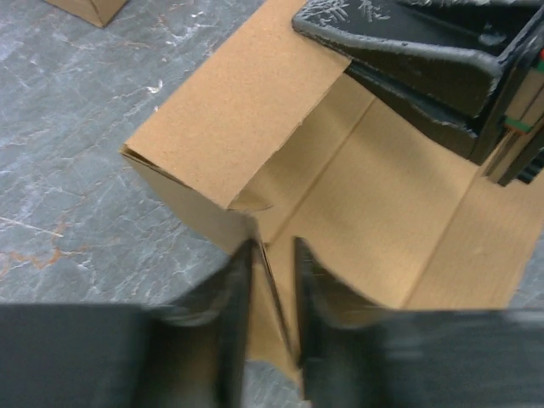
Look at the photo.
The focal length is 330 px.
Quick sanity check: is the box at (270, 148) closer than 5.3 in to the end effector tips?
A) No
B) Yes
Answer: B)
